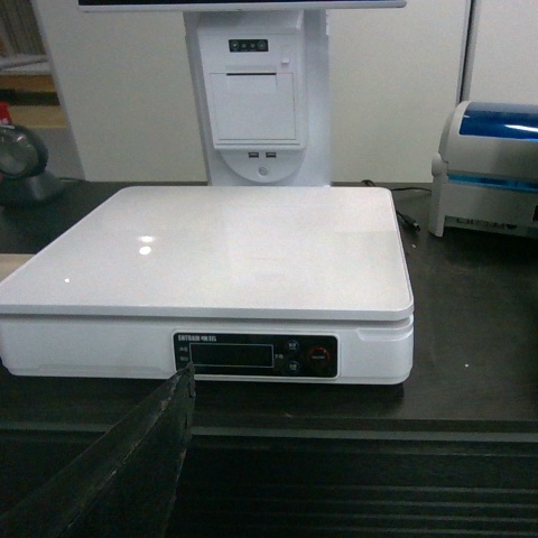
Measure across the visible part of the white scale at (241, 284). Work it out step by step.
True size ≈ 35.1 cm
Edges: (1, 283), (409, 286)
Size in pixels = sqrt((409 - 1)^2 + (286 - 283)^2) = 408 px
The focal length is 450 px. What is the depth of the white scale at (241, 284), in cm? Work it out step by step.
Depth = focal length * true size / size in pixels = 450 * 35.1 / 408 = 38.7 cm
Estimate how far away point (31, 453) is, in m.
0.399
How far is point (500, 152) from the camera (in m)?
0.579
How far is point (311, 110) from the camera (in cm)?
59.9
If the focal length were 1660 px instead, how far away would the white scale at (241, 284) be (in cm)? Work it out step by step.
Depth = focal length * true size / size in pixels = 1660 * 35.1 / 408 = 142.8 cm
